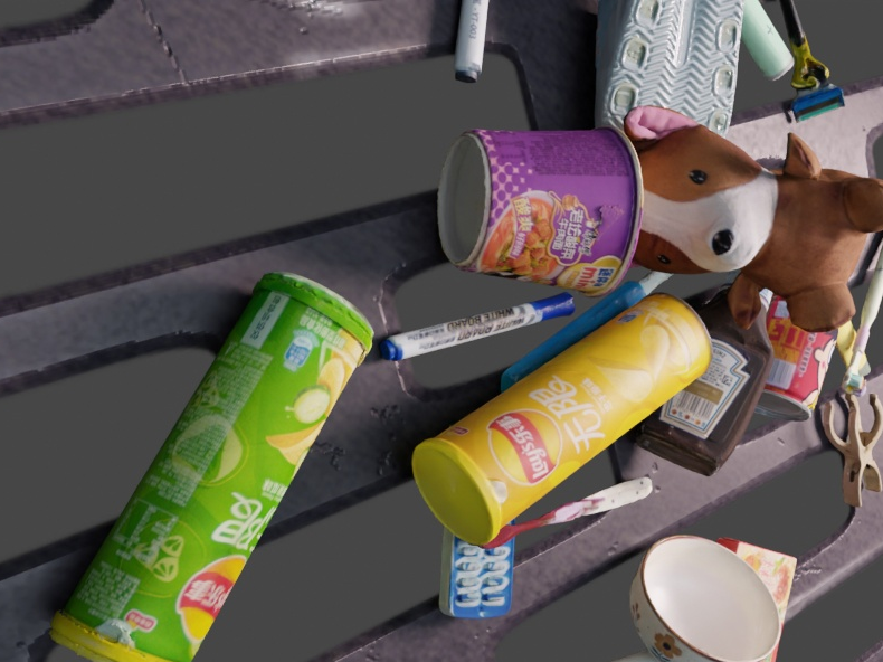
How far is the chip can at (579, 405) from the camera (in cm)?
66.1
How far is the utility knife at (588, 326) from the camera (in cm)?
73.1
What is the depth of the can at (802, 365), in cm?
81.4
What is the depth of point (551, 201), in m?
0.59
